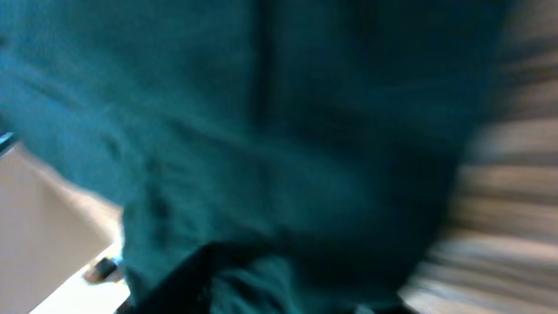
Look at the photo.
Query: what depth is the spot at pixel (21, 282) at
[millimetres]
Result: 747 mm
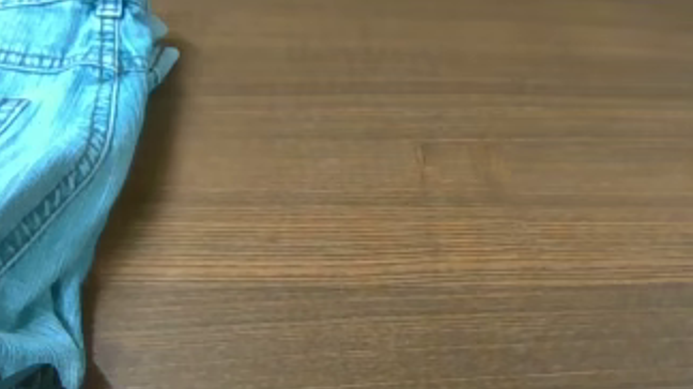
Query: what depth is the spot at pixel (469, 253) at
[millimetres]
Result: 327 mm
